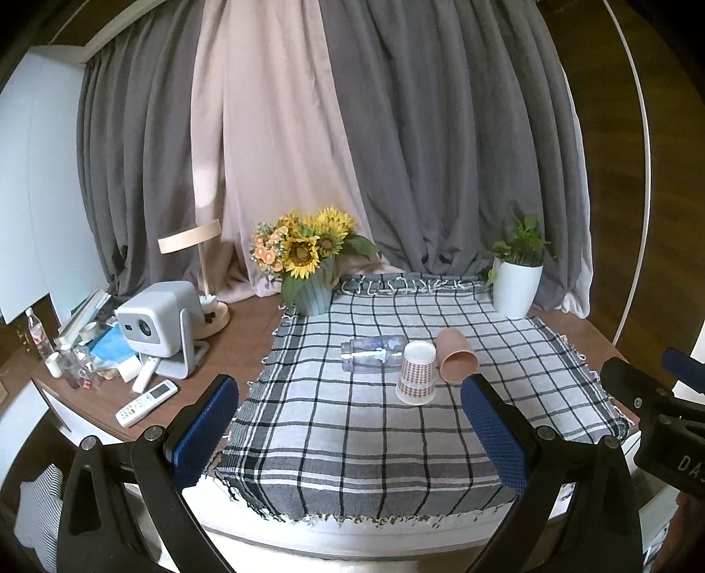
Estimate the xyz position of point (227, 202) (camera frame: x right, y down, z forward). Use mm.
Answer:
(-387, -309, 763)

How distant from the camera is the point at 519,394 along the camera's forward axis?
409 millimetres

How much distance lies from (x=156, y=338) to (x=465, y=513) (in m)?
0.64

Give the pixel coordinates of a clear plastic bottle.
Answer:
(373, 353)

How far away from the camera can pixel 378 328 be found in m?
0.66

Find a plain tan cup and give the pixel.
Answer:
(456, 360)

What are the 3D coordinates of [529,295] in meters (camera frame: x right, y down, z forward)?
(0.480, -0.008, 0.606)

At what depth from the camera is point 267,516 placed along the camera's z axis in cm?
32.1

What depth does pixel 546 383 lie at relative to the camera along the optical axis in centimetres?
41.4

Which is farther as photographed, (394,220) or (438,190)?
(394,220)

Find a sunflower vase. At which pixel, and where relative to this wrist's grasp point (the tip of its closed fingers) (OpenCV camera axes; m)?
(309,265), offset (-0.087, -0.109, 0.454)

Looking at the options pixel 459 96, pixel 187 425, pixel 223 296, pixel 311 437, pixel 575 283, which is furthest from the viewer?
pixel 223 296

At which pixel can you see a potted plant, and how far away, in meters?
[517, 278], 0.587 meters

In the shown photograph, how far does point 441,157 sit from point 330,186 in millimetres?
323

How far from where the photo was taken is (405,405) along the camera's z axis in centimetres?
43.0

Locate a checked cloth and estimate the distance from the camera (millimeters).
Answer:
[397, 432], 380 millimeters

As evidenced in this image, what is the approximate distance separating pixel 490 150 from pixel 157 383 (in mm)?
1048

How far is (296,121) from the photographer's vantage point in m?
0.62

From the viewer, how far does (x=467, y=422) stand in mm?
378

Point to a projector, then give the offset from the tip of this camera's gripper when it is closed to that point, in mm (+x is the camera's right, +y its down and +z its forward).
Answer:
[157,324], offset (-371, 15, 296)

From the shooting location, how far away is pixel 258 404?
44.7 centimetres

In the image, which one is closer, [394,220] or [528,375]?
[528,375]

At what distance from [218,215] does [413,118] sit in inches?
25.40
